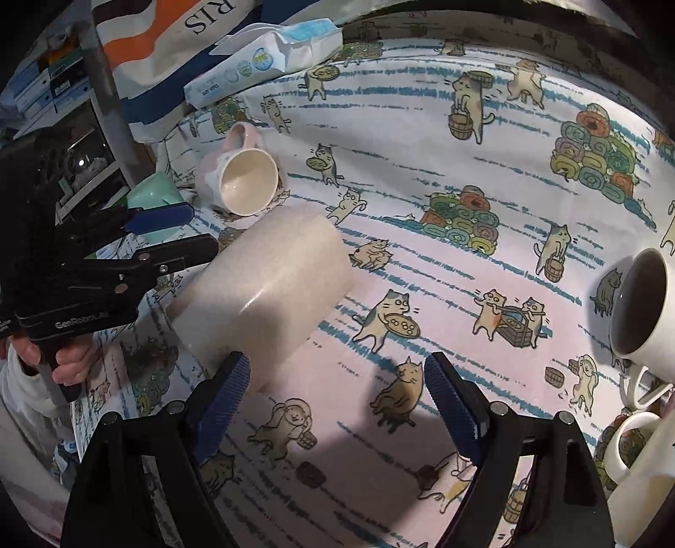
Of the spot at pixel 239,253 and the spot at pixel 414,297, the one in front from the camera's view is the spot at pixel 239,253.
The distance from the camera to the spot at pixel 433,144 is 16.8cm.
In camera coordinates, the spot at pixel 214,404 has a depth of 7.6cm.
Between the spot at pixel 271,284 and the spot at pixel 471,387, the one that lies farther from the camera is the spot at pixel 271,284.
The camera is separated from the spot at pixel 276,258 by 13.3cm.
